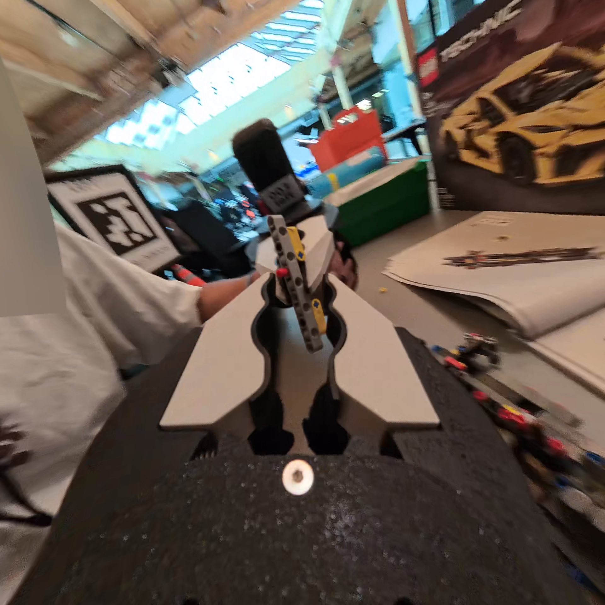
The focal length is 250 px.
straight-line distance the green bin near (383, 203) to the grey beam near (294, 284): 0.5 m.
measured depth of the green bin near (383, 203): 0.5 m.
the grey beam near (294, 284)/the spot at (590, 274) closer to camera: The grey beam near (294, 284).
